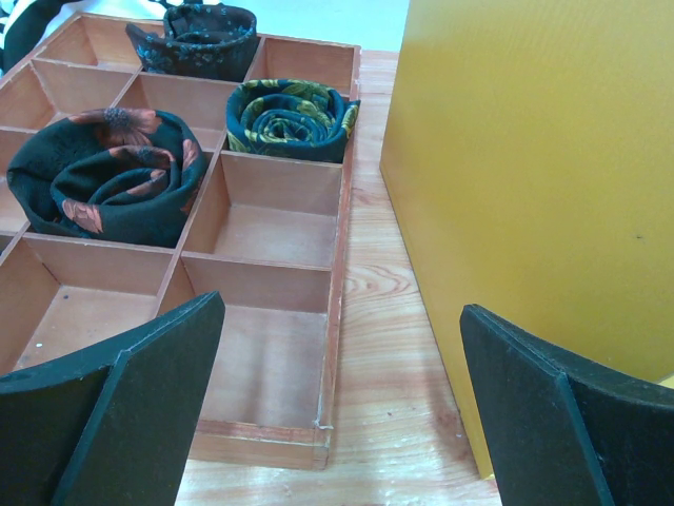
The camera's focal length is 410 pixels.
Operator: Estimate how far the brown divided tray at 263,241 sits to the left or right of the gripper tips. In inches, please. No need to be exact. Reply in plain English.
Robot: The TCP must translate sideways to align with the brown divided tray at 263,241, by 2 inches to the left.
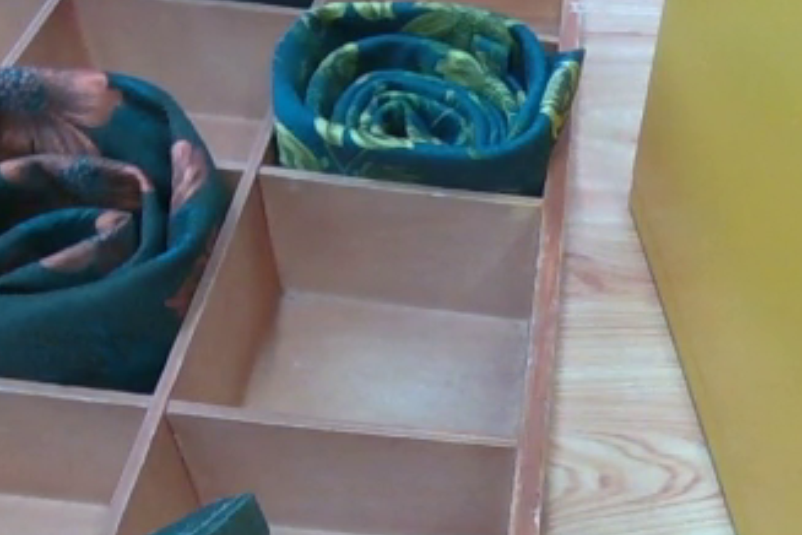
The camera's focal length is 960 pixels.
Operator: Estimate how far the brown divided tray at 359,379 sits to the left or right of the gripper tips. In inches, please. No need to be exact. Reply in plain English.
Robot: The TCP must translate sideways to align with the brown divided tray at 359,379, by 2 inches to the left.
